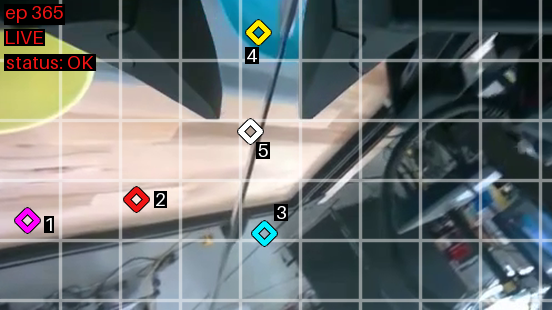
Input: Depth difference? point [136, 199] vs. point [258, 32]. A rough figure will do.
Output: 17 cm
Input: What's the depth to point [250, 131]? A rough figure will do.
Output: 49 cm
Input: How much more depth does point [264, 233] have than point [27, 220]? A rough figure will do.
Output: 350 cm
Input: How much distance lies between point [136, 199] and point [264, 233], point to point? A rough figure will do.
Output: 351 cm
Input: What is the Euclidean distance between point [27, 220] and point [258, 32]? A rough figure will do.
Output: 33 cm
